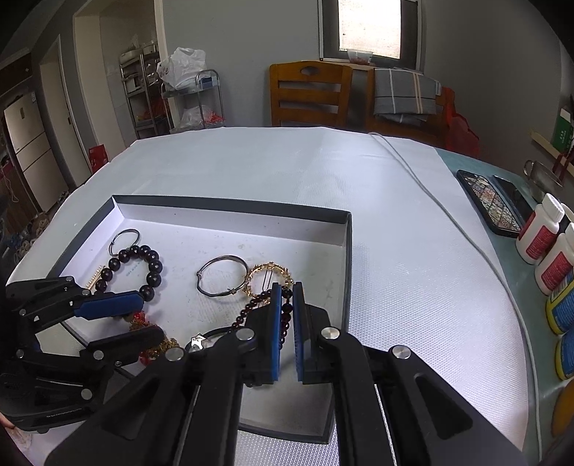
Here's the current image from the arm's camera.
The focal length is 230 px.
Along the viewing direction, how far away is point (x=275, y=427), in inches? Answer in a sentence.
Relative to the camera, point (x=275, y=427) sits at a depth of 4.0 inches.
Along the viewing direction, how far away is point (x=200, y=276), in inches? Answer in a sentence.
Relative to the camera, point (x=200, y=276) sits at a depth of 7.4 inches.
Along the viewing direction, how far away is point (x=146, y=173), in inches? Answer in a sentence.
Relative to the camera, point (x=146, y=173) sits at a depth of 14.1 inches.
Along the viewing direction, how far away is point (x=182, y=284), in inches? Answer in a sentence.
Relative to the camera, point (x=182, y=284) sits at a depth of 7.2 inches.
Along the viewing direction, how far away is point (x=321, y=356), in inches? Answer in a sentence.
Relative to the camera, point (x=321, y=356) sits at a depth of 2.9 inches.
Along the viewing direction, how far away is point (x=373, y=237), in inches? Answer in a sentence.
Relative to the camera, point (x=373, y=237) sits at a depth of 8.7 inches.
